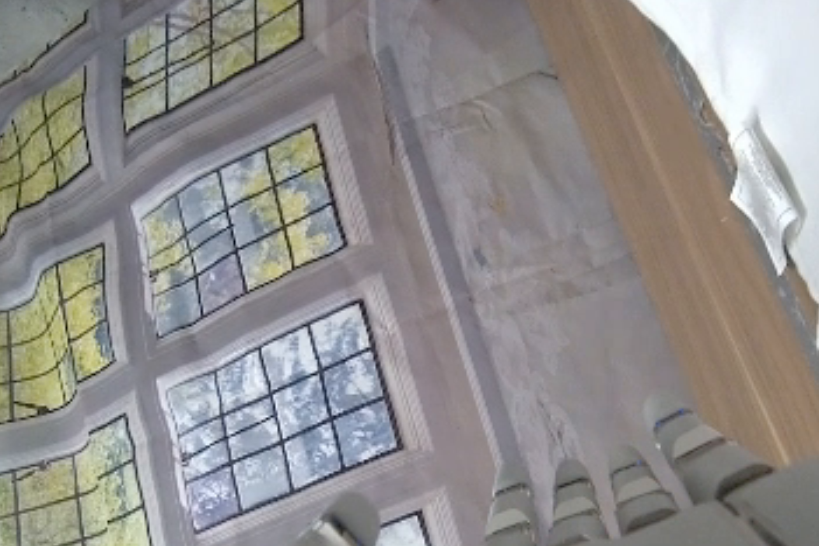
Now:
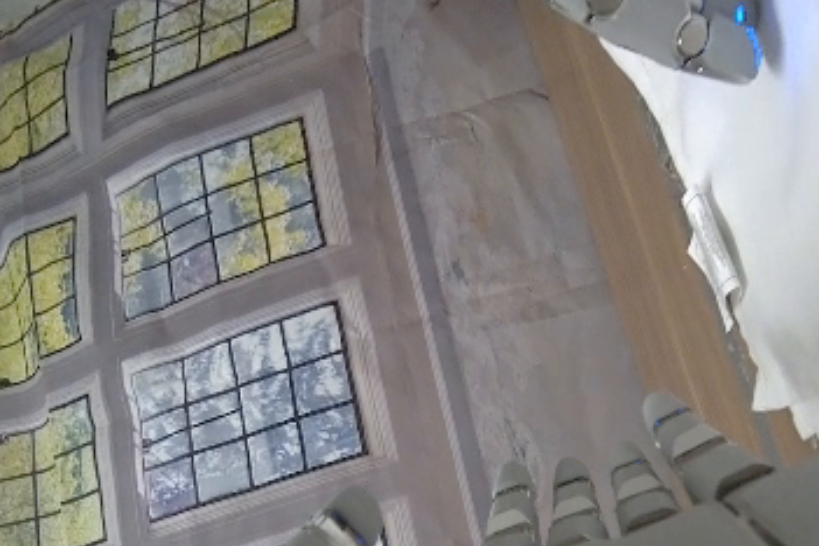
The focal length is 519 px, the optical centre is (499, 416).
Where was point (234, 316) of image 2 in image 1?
[263, 324]
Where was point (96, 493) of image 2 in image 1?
[141, 509]
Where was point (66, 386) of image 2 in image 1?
[103, 407]
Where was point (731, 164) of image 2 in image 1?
[780, 94]
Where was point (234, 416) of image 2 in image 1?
[269, 422]
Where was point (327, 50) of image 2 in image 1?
[336, 55]
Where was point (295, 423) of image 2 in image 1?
[329, 424]
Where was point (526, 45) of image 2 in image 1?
[532, 28]
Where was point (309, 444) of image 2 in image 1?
[344, 443]
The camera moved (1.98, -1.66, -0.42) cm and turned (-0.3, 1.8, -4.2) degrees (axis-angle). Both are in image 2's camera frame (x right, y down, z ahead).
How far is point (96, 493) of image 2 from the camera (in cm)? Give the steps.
Match in image 1: (141, 509)
Lens distortion: small, but non-square pixels can throw off triangulation
Depth ≈ 62.9 cm
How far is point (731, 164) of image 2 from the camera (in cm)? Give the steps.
Match in image 1: (780, 94)
Lens distortion: small, but non-square pixels can throw off triangulation
Depth ≈ 21.7 cm
